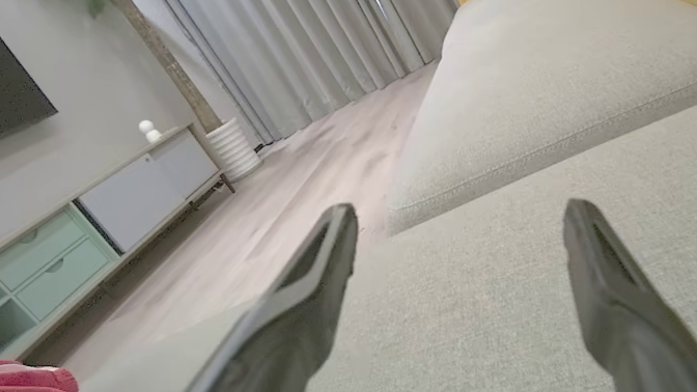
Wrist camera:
Now determine: the point at 511,271 or the point at 149,40, which is farther from the camera? Answer in a sentence. Of the point at 511,271 and the point at 149,40, the more distant from the viewpoint is the point at 149,40.
How distant is the point at 110,255 from the point at 511,271? Answer in a sentence. The distance of the point at 511,271 from the point at 110,255 is about 2.49 meters.
Is the point at 381,275 more remote from the camera than the point at 555,26? True or false? false
distance camera the point at 299,43
Answer in a sentence. Relative to the camera, the point at 299,43 sits at a depth of 4.00 meters.
quick q: the point at 110,255 farther from cam than the point at 324,34? True or false? false
